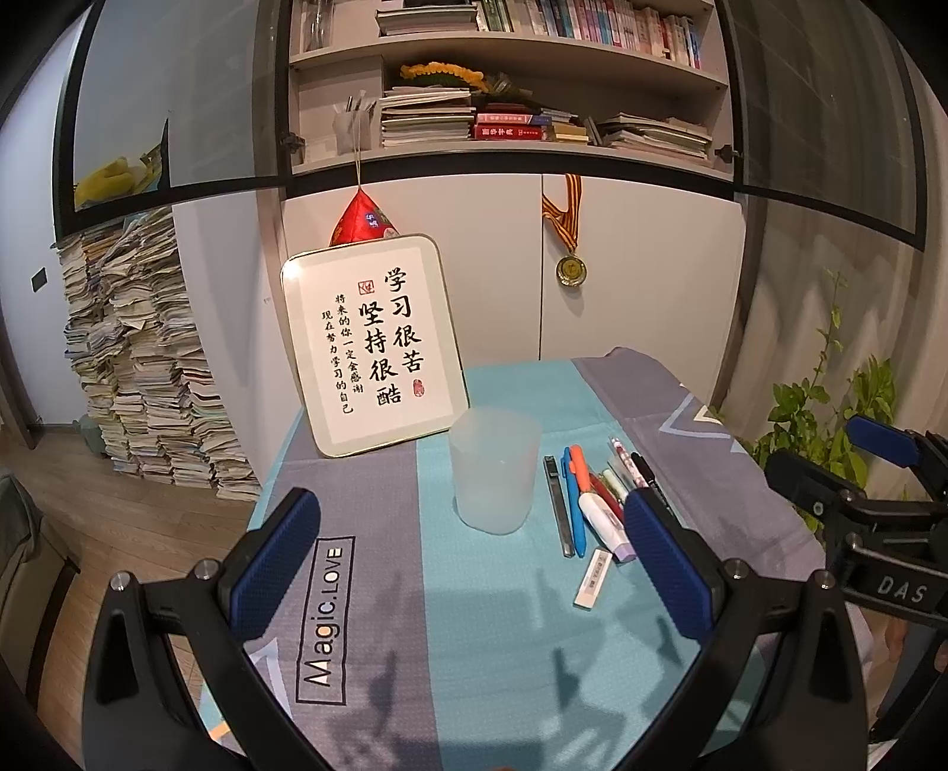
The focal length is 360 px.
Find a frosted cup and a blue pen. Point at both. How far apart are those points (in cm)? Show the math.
Frosted cup: pixel (495, 445), depth: about 31.1 cm
Blue pen: pixel (577, 523), depth: about 30.4 cm
Difference across the image: about 10.5 cm
Depth difference = 31.1 - 30.4 = 0.7 cm
Straight-line distance = sqrt(difference across the image^2 + depth difference^2) = sqrt(10.5^2 + 0.7^2) = 10.5 cm
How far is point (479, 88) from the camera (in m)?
0.606
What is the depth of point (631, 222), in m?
0.652
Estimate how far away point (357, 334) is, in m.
0.397
